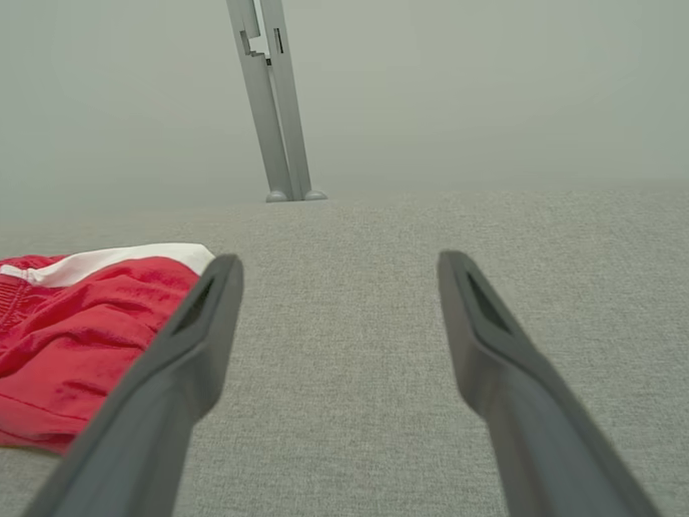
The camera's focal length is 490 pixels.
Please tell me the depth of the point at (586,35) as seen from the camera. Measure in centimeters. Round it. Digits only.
65

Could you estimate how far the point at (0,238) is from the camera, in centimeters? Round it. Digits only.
52

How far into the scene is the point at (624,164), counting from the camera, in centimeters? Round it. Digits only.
74

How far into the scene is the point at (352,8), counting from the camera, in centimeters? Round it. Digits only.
66

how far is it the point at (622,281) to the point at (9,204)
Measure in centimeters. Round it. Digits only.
102

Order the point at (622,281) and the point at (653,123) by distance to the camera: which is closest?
point at (622,281)

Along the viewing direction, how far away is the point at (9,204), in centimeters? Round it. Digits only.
92

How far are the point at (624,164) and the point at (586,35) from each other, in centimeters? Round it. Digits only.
20

